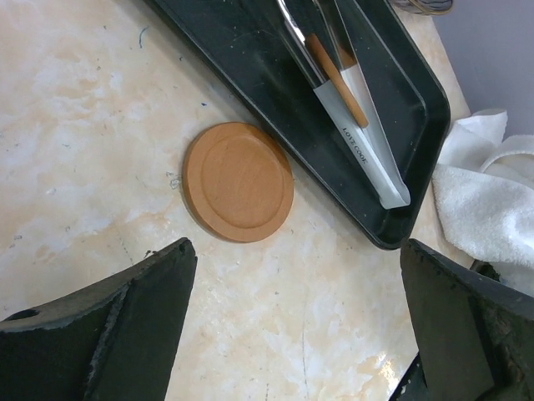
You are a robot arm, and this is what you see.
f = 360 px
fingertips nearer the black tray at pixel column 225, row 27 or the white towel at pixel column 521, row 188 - The black tray
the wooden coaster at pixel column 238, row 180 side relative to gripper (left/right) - Left
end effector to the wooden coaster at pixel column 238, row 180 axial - 100 mm
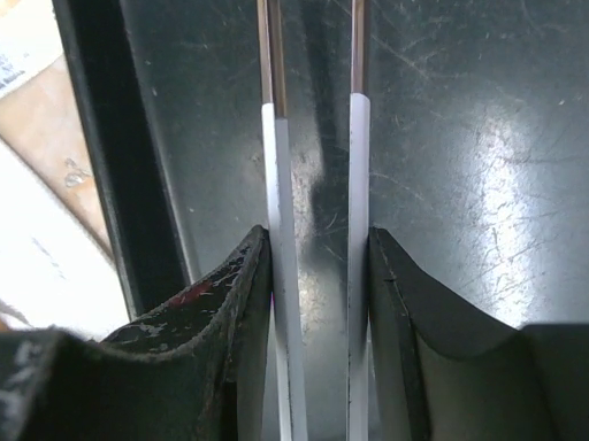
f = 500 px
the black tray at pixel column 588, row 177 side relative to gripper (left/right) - Right
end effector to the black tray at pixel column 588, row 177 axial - 40 mm
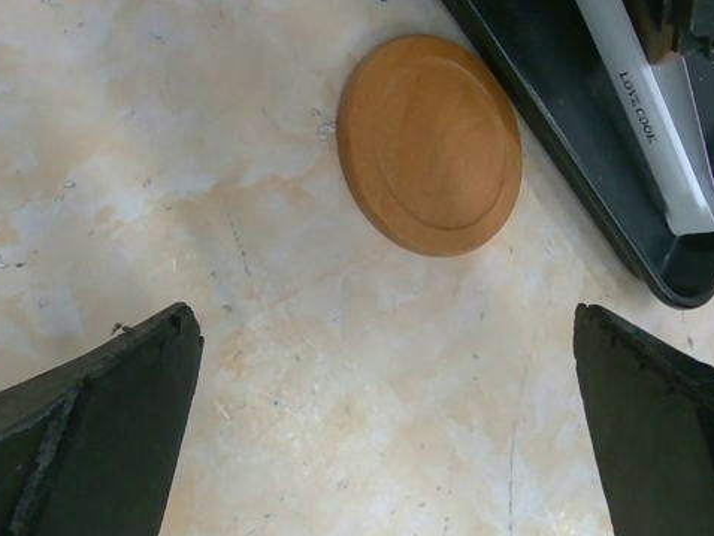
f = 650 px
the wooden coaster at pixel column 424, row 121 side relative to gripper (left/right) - Right
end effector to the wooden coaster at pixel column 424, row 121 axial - 120 mm
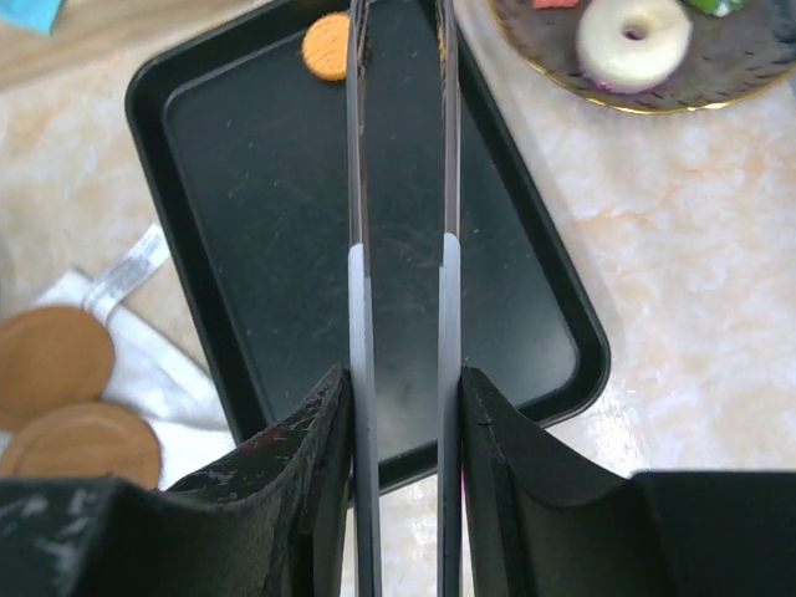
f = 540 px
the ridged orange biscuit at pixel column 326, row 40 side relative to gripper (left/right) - Left
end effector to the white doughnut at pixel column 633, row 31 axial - 268 mm
